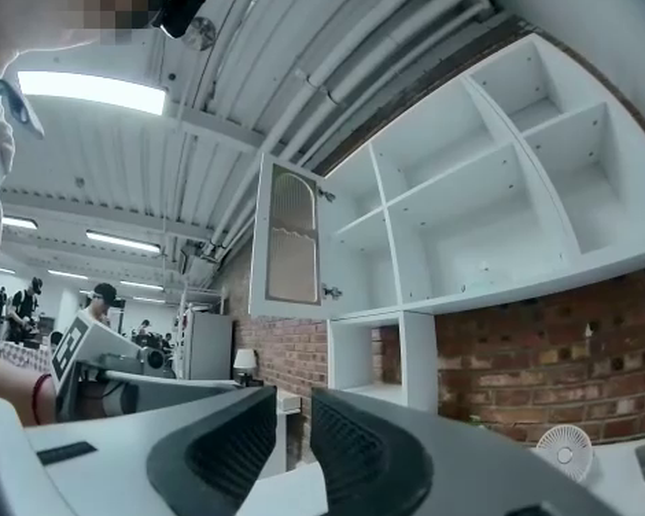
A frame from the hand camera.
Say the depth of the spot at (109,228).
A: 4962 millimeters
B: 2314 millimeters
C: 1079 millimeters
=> B
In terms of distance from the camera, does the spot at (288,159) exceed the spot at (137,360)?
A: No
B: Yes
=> B
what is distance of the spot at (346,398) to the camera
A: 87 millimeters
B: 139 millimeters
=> A
